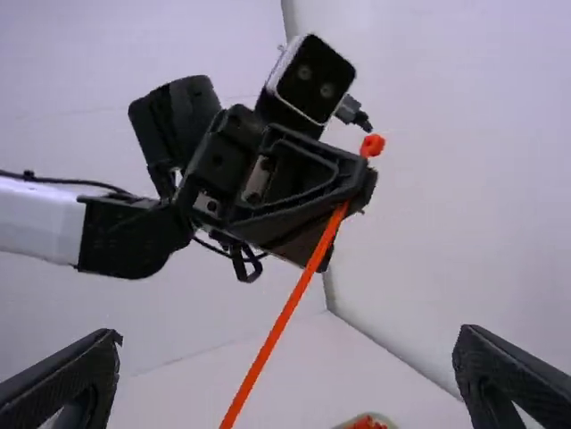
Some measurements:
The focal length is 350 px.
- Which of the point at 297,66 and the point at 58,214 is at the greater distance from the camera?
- the point at 58,214
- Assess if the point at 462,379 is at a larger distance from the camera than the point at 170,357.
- no
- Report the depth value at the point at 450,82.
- approximately 0.521 metres
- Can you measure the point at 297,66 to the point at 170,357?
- approximately 0.819 metres
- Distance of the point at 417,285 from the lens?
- approximately 0.667 metres
